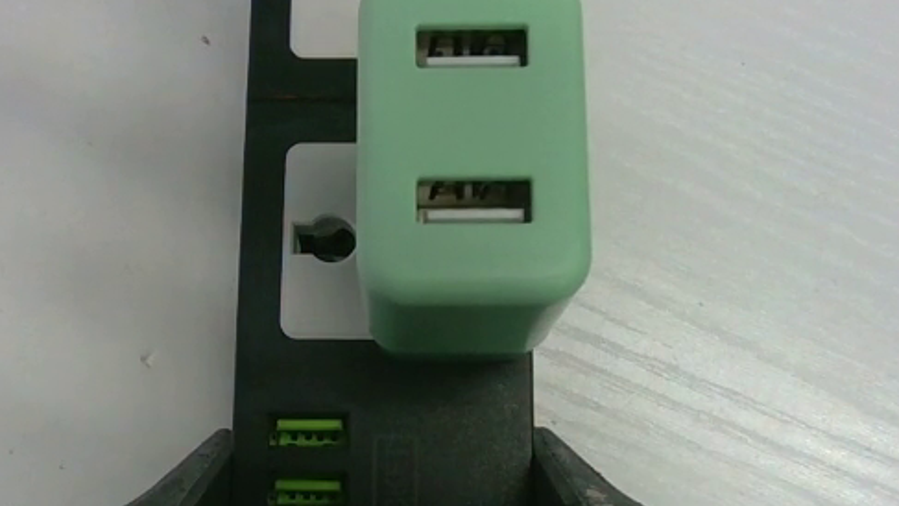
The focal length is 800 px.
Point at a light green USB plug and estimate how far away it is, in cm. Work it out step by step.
Location: (473, 159)
Edge pixels: (357, 160), (587, 160)
Apparent size = 587 - 357 = 230 px
Real size ~ 2.5 cm
Depth = focal length * real size / apparent size = 800 * 2.5 / 230 = 8.7 cm
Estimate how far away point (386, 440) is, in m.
0.126
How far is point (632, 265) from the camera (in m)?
0.161
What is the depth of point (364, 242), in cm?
8.6
